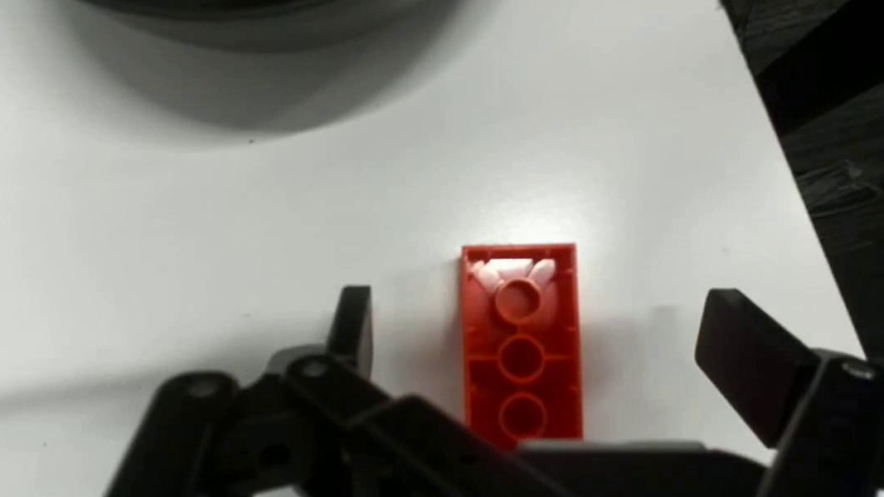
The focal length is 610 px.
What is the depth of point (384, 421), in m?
0.091
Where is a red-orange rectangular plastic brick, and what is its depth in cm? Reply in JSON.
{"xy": [517, 277], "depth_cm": 17.3}
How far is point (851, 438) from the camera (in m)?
0.089
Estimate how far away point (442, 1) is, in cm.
20.5
